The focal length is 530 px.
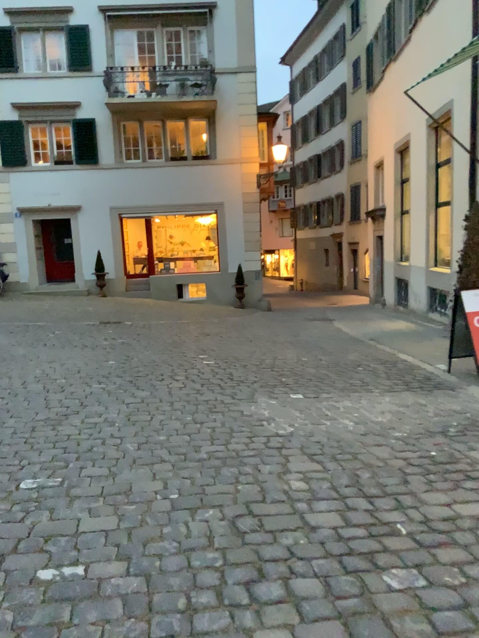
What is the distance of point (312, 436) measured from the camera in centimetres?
385

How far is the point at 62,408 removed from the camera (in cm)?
440

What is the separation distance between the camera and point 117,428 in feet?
12.9

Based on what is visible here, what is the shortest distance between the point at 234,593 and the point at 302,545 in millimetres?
453

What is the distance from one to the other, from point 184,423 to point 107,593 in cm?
209

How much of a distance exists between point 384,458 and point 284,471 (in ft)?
2.33

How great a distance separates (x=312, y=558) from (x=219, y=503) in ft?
2.13

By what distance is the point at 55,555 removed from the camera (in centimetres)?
227

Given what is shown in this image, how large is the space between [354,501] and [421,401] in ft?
7.53

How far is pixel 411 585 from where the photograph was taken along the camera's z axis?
2070mm

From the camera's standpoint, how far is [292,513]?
8.68 ft

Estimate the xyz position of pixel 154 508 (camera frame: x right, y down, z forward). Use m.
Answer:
(-0.43, 1.01, 2.70)

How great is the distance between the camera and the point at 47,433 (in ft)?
12.5

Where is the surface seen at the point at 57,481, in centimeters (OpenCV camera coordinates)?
(-104, 97, 304)

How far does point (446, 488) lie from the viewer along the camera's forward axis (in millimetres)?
2992

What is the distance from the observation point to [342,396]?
497 centimetres

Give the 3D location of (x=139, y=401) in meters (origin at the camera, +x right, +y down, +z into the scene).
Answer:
(-0.88, 0.79, 4.68)
